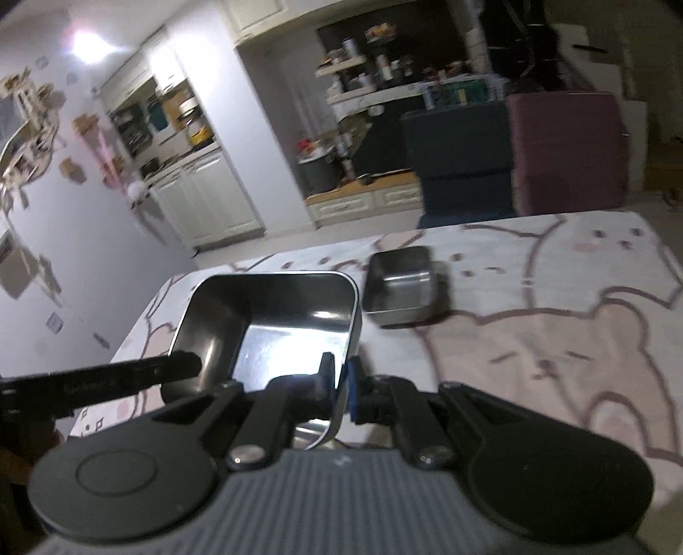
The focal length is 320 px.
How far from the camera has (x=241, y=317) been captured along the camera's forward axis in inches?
8.58

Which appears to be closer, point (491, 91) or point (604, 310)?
point (604, 310)

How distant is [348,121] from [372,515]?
2192 mm

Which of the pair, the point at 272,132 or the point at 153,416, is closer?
the point at 153,416

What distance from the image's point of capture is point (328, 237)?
2.283 meters

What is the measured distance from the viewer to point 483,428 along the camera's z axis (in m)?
0.063

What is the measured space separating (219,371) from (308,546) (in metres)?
0.186

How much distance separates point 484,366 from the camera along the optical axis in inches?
13.77

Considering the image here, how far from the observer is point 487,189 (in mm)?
1072

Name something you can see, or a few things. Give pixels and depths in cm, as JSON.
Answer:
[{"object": "square steel tray", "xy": [273, 329], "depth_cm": 21.4}, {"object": "smaller rectangular steel tray", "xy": [399, 282], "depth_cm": 51.6}, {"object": "tablecloth", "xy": [555, 342], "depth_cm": 32.8}]

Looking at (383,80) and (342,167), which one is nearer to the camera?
(383,80)

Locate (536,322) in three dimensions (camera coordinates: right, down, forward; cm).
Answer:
(25.7, 4.2, 36.1)

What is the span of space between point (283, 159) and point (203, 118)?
2.789ft

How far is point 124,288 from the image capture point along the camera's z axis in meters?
1.001

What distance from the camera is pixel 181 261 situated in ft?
4.235

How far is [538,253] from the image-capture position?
445 millimetres

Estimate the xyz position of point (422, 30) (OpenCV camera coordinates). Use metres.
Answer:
(0.546, -1.759, 1.564)

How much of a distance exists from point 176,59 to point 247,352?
2469mm
